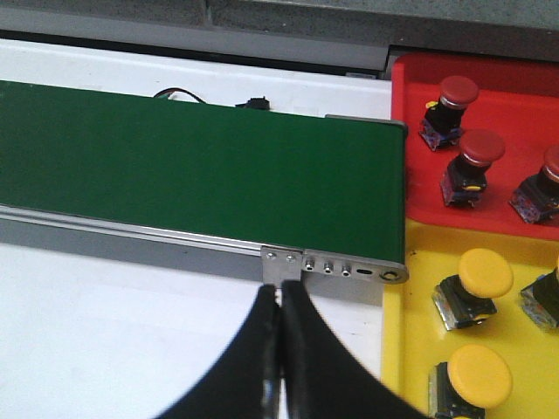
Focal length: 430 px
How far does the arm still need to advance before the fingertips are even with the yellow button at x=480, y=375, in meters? 0.114
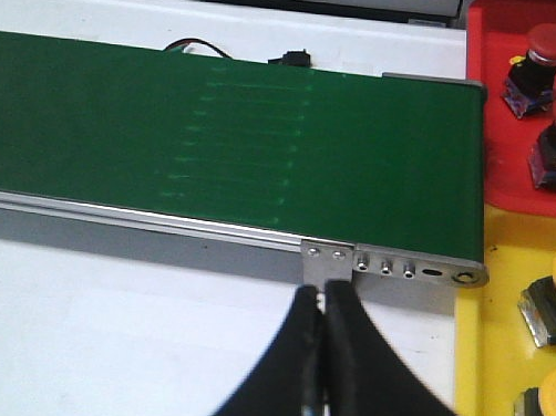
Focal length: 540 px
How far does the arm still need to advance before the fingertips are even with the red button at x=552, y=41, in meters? 0.333
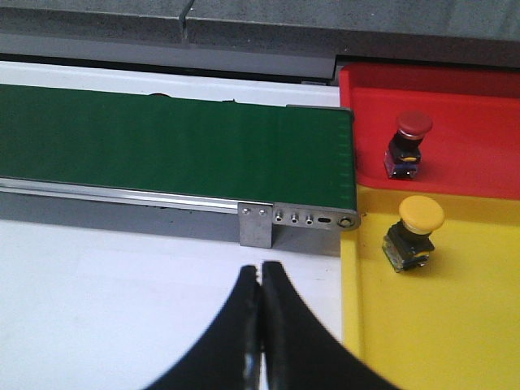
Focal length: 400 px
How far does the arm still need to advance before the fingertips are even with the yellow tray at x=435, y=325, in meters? 0.196
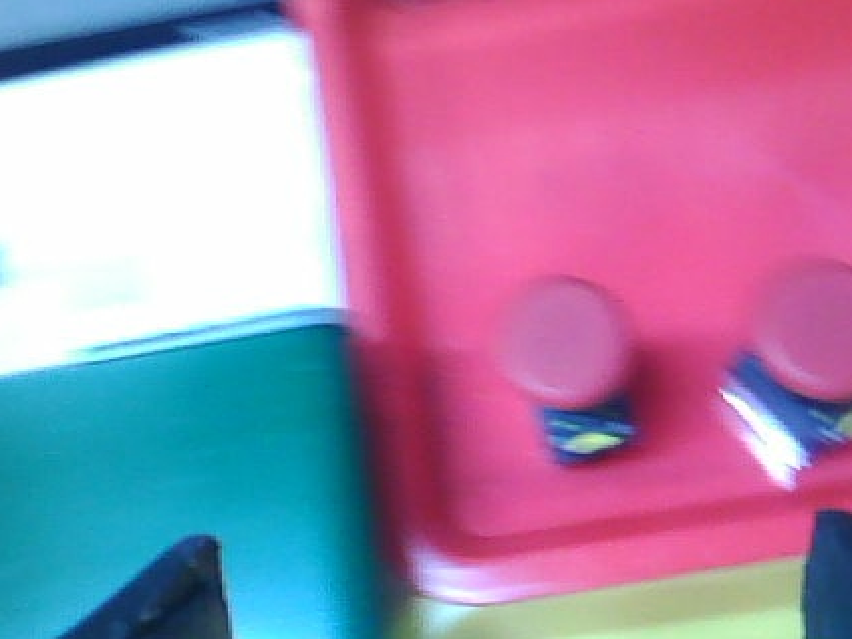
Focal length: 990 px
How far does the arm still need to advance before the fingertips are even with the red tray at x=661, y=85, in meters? 0.294
